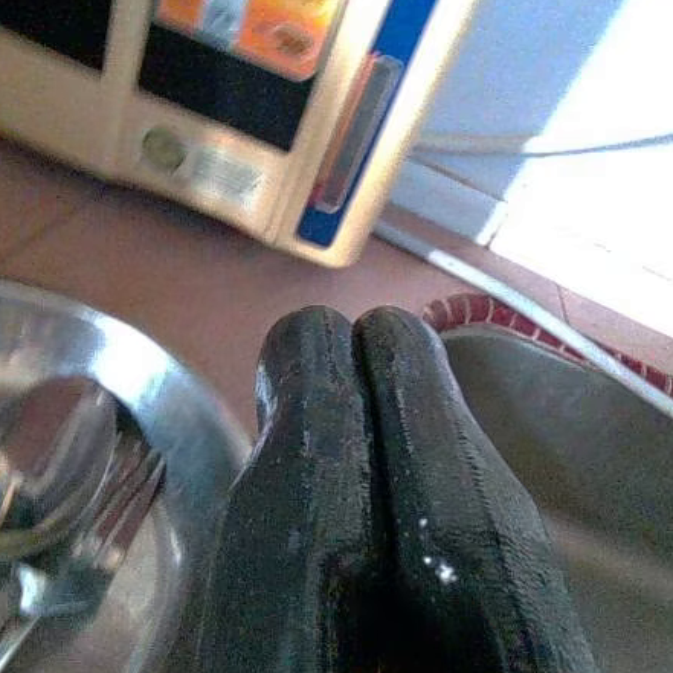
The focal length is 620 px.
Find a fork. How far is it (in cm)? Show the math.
Pixel: (66, 582)
Edges: (41, 555), (99, 603)
Span in pixels = sqrt((99 - 41)^2 + (603 - 555)^2) = 75 px
Real span: about 1.9 cm
Depth = focal length * real span / span in pixels = 620 * 1.9 / 75 = 15.7 cm
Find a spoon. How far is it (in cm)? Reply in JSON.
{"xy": [23, 476], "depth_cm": 15.7}
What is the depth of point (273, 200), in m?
0.28
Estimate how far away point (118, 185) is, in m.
0.32
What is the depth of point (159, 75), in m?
0.26
